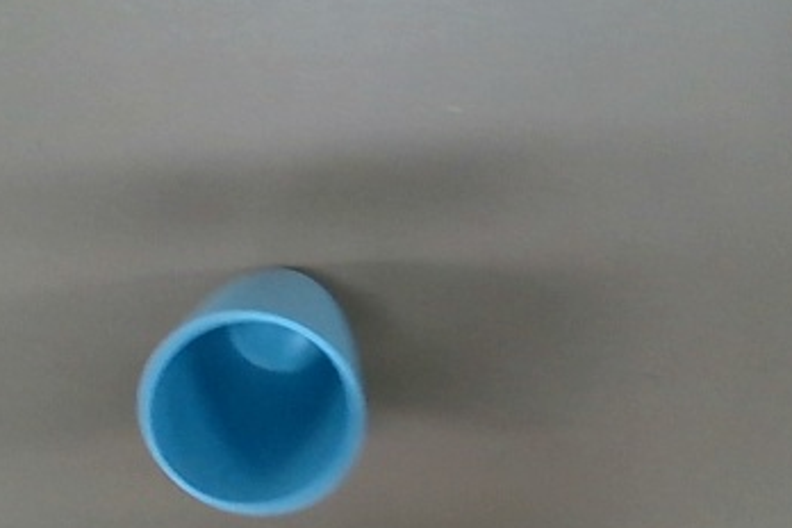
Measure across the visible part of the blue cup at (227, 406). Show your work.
Real size ≈ 8.2 cm
Edge pixels: (143, 435), (359, 363)
Size in the image = √((359 - 143)² + (435 - 363)²) = 228 px
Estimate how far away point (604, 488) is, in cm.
43.6
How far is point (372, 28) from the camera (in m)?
0.373
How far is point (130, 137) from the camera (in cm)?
39.3
